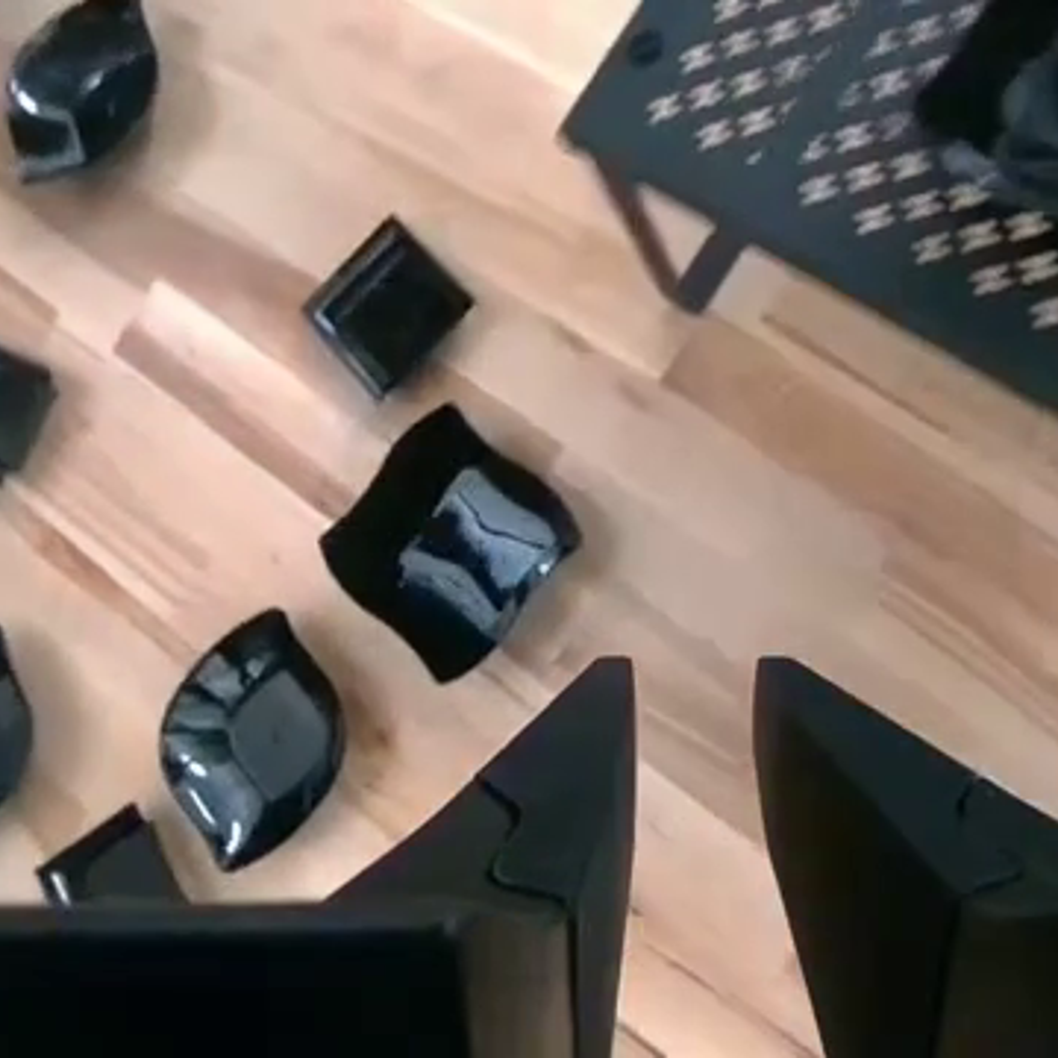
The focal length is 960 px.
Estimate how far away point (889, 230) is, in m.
0.23
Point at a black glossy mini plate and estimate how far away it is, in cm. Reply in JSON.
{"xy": [392, 304], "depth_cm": 42.7}
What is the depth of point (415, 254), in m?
0.42
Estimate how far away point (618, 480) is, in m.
0.40
